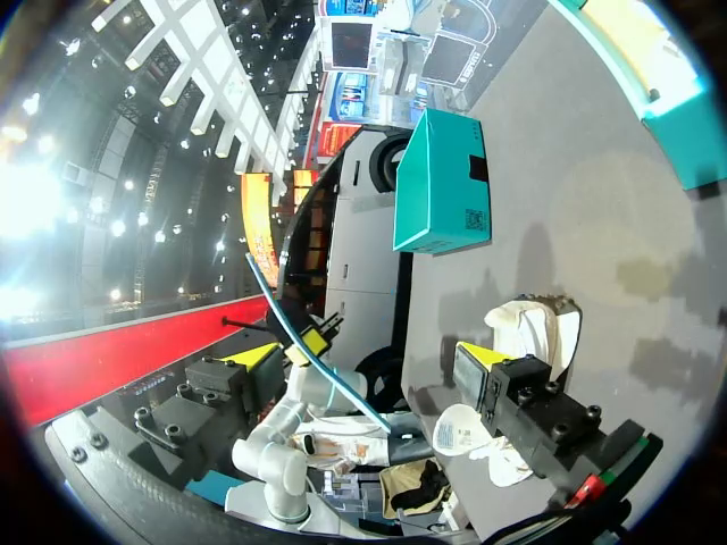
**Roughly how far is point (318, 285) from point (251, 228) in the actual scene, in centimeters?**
Estimated: 425.2 cm.

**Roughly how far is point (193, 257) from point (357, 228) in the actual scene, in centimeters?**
Estimated: 473.5 cm.

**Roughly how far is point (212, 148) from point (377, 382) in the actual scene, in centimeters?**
Estimated: 647.6 cm.

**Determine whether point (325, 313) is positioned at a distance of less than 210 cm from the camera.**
no

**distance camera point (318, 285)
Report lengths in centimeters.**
About 279.5 cm from the camera.

